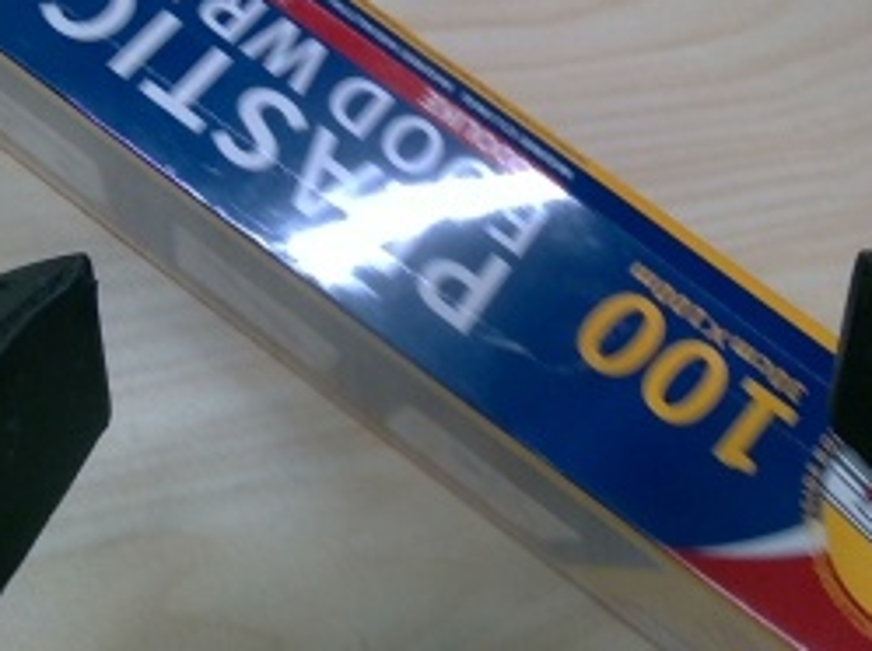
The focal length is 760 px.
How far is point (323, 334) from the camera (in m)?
0.128
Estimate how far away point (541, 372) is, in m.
0.116
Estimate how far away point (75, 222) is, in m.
0.163
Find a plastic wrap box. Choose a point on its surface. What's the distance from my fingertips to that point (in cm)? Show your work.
Where the fingertips would meet: at (457, 281), depth: about 11.4 cm
Plastic wrap box: at (488, 299), depth: about 11.8 cm
Ahead = object depth - fingertip depth = 11.8 - 11.4 = 0.4 cm
Right of the fingertips: about 0.5 cm
Down from the fingertips: about 0.3 cm
Straight-line distance = sqrt(ahead^2 + right^2 + down^2) = sqrt(0.4^2 + 0.5^2 + 0.3^2) = 0.7 cm
